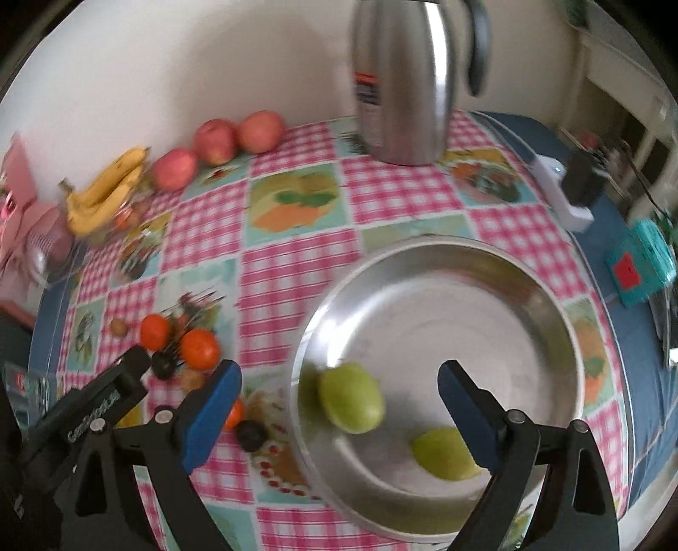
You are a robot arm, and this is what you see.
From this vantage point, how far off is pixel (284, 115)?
35.0 cm
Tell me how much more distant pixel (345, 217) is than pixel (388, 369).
6.8 cm
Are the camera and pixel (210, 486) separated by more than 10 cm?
yep
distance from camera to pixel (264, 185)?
30.1 cm
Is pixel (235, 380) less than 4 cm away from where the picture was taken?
nope
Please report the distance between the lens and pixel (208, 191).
32.0 cm
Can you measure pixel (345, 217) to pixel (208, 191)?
21.4 cm
